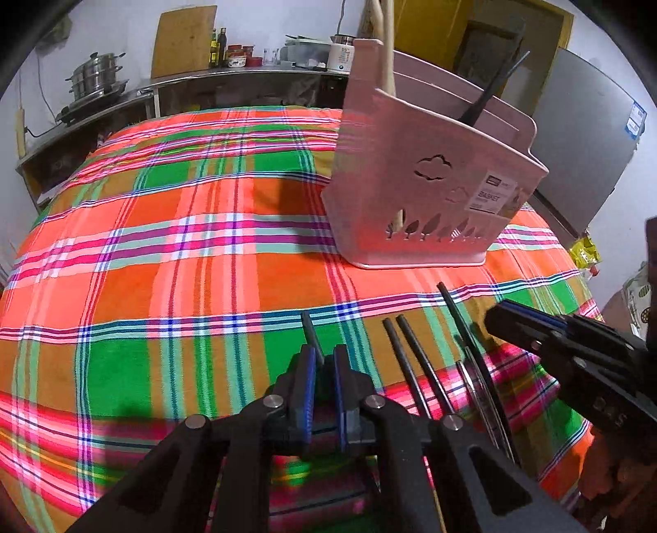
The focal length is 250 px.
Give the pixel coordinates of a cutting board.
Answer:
(185, 41)

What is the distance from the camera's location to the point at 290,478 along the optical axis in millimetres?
91

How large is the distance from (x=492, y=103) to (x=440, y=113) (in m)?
0.10

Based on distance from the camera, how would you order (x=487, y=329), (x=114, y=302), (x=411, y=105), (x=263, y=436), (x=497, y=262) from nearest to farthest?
(x=263, y=436) → (x=411, y=105) → (x=114, y=302) → (x=487, y=329) → (x=497, y=262)

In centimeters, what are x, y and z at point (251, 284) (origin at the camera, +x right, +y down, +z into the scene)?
(-4.3, -0.1, 14.3)

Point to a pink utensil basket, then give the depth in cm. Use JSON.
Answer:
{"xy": [411, 197], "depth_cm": 13.3}

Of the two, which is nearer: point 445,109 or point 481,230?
point 445,109

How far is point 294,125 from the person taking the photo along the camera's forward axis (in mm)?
291

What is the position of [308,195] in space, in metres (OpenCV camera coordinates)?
(-0.014, -0.077, 0.204)

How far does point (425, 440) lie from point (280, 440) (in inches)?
1.80

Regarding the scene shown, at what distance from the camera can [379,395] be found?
8.2 cm

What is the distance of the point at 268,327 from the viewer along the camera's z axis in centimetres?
13.1

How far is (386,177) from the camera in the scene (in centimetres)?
12.1

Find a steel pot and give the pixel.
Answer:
[95,78]

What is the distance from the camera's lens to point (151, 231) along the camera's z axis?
15.0cm

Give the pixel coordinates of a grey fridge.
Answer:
(583, 135)

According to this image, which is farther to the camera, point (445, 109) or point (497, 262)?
point (497, 262)

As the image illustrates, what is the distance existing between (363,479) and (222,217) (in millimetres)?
188

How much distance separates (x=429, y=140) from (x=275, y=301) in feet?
0.39

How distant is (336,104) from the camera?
4.191 ft

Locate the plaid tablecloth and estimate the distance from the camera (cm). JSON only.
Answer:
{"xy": [164, 254], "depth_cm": 14.1}

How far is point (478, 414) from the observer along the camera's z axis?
0.12 m
